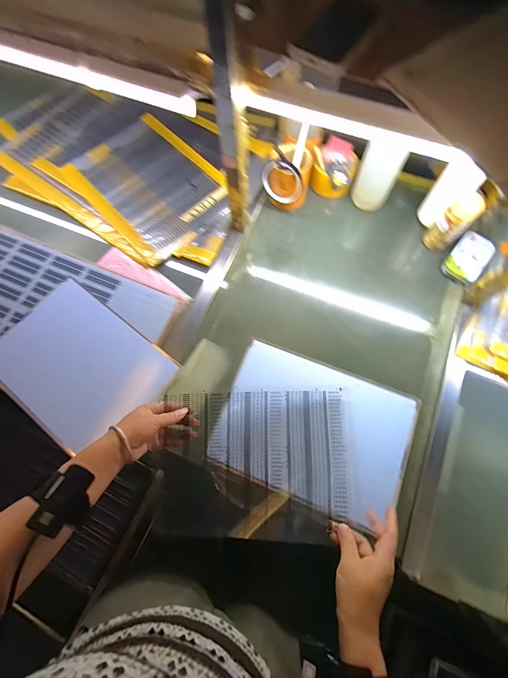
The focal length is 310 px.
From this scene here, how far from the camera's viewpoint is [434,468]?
20.64 inches

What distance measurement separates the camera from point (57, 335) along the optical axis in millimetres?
672

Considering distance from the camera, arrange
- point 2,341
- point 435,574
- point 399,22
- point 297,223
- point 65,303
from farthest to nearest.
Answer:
point 297,223 > point 65,303 > point 2,341 > point 435,574 > point 399,22

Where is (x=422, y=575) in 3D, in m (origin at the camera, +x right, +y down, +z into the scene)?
(0.269, 0.378, 0.495)

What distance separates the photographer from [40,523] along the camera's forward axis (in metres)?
0.32

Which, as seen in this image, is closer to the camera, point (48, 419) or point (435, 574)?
point (435, 574)

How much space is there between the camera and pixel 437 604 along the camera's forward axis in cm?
88.8

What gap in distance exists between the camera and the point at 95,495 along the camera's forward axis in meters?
0.40

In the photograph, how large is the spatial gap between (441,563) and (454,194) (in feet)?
2.11

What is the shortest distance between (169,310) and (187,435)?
24.6 centimetres

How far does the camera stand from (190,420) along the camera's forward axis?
1.708ft

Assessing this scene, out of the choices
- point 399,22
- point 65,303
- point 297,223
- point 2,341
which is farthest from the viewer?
point 297,223

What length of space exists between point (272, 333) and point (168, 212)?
1.196 feet

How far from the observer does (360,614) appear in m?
0.35

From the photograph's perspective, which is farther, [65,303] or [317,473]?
[65,303]

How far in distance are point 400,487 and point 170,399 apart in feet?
1.34

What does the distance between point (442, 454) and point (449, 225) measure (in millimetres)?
421

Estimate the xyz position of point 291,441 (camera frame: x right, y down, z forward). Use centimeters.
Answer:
(6.5, 17.7, 53.6)

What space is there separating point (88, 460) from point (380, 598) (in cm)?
40.1

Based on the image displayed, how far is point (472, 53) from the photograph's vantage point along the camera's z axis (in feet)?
1.29

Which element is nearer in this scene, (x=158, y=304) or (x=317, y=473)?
(x=317, y=473)

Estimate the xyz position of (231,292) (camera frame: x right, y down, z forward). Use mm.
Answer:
(-47, -95, 637)

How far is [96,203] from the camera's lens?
27.44 inches
